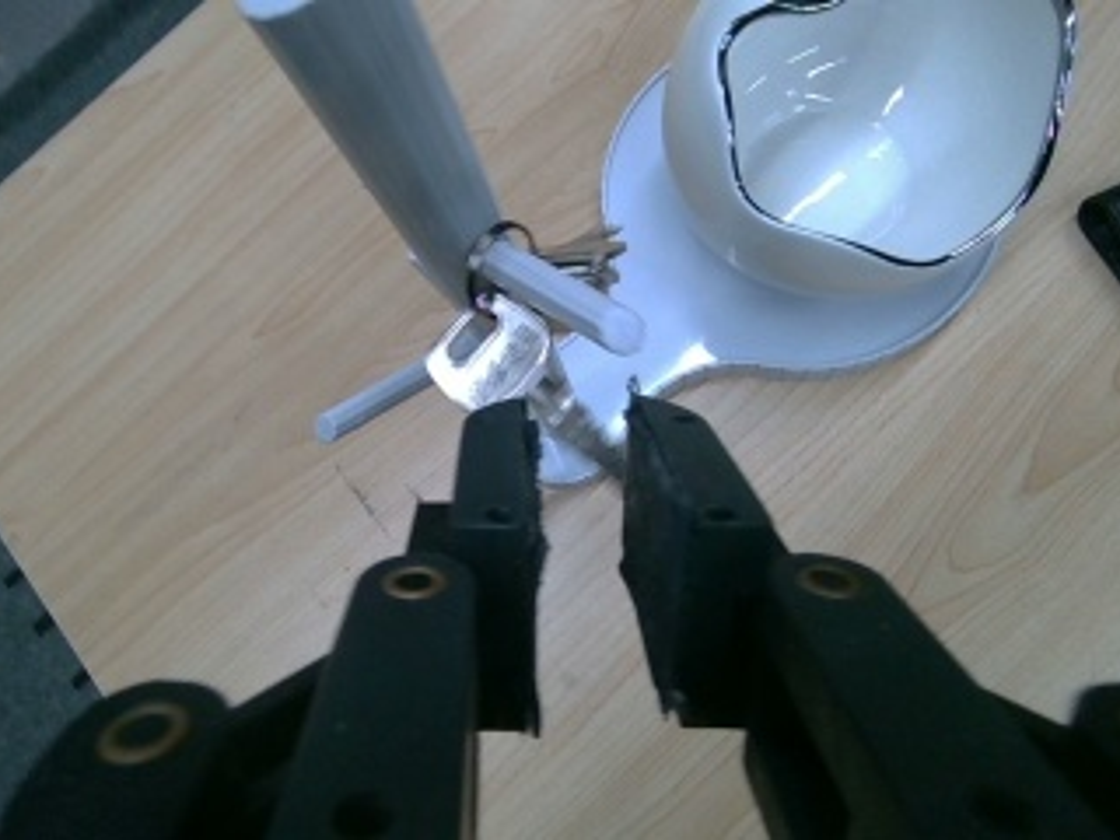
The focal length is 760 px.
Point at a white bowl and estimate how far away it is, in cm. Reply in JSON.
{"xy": [862, 113], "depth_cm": 32.4}
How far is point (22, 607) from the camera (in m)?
1.036
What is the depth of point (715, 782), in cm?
29.5
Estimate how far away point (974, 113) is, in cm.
29.2
